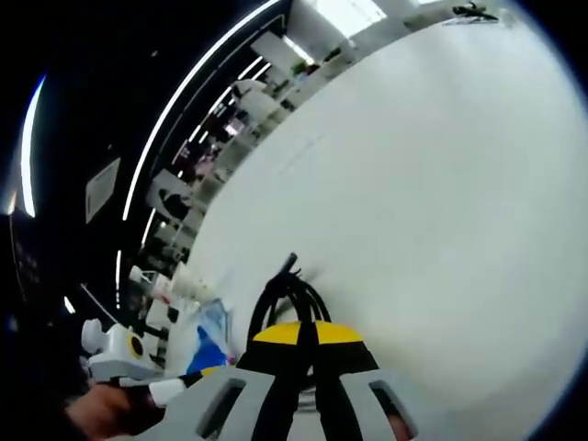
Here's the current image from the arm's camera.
### Work out how far pixel 185,283 is from the camera's viewpoint.
(a) 18.0 inches
(b) 41.8 inches
(c) 11.8 inches
(d) 27.4 inches
(c) 11.8 inches

### What's the range from the camera to pixel 372,195?
(a) 4.6 inches
(b) 7.0 inches
(b) 7.0 inches

### Quick check: how far is pixel 234,265 from pixel 372,195?
(a) 3.4 inches
(b) 4.9 inches
(c) 7.1 inches
(d) 10.2 inches
(d) 10.2 inches

### Please report the distance between the lens and pixel 209,160.
(a) 109.1 inches
(b) 490.9 inches
(c) 1041.1 inches
(d) 231.5 inches
(a) 109.1 inches

### how far past pixel 446,234 is pixel 375,166, depth-wise
(a) 6.1 inches
(b) 3.5 inches
(b) 3.5 inches

